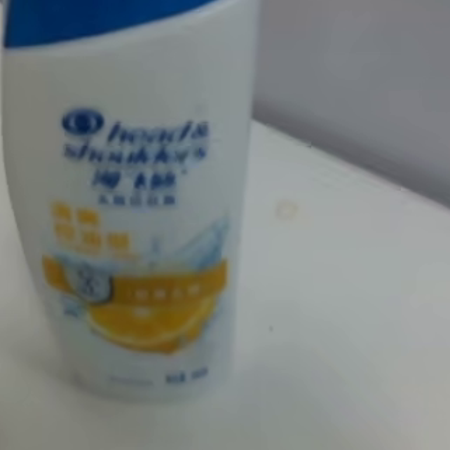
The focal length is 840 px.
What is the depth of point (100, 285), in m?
0.222
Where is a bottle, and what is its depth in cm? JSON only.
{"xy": [136, 188], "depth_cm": 19.4}
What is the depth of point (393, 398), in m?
0.287
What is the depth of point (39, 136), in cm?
18.6
